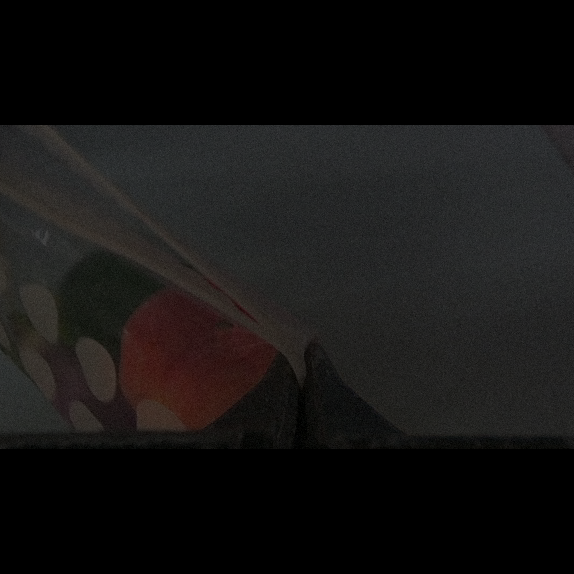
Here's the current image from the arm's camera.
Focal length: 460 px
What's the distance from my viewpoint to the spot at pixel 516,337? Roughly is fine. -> 45 centimeters
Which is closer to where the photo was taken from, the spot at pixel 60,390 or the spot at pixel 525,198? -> the spot at pixel 60,390
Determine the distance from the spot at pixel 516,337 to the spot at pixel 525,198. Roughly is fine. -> 19 centimeters
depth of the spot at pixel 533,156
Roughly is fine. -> 59 centimeters
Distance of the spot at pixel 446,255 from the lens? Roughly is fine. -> 50 centimeters
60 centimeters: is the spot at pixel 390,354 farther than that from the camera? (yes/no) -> no
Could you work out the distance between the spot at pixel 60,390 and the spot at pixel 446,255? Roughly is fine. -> 40 centimeters
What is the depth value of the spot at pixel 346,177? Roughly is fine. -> 56 centimeters
